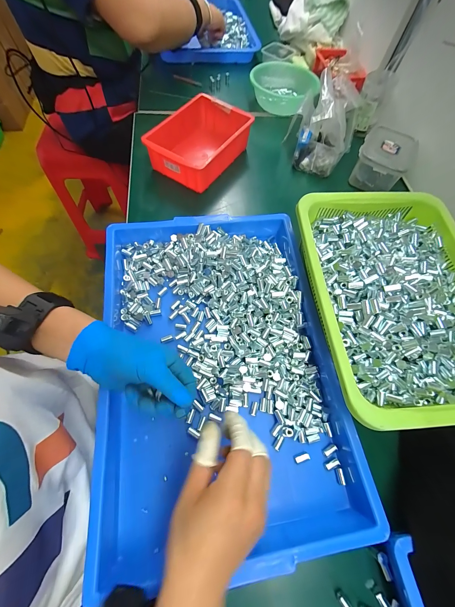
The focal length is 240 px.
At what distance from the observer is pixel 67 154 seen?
84.2 cm

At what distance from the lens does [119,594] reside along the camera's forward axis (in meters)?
0.196

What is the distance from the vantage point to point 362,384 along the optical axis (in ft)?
0.916

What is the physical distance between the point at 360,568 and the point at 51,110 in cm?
137.7

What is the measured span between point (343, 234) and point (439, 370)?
21.5 centimetres

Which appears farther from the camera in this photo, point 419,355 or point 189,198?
point 189,198

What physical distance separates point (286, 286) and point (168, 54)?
73.8cm

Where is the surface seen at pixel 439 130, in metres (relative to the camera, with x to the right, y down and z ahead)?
(0.401, -0.327, 0.449)

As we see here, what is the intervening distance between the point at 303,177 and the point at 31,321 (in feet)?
1.805

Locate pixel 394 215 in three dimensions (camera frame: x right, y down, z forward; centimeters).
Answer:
(27.1, -14.4, 38.7)

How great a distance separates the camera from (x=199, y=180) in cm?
43.8

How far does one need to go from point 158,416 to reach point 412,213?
0.491 m

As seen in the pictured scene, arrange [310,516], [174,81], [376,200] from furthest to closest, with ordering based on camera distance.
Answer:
[174,81] > [376,200] > [310,516]

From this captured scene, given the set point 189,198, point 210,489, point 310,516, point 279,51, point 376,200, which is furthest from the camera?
point 279,51

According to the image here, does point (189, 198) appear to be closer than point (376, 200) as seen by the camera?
No

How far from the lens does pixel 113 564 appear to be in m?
0.237

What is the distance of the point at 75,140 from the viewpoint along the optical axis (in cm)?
80.9

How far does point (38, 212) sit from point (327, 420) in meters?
1.849

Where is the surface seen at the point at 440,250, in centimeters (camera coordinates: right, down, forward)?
(32.3, -8.0, 36.0)

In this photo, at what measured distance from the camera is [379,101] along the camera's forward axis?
52.2 centimetres

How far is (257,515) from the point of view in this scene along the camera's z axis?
18.6 cm

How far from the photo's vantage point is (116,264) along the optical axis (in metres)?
0.371
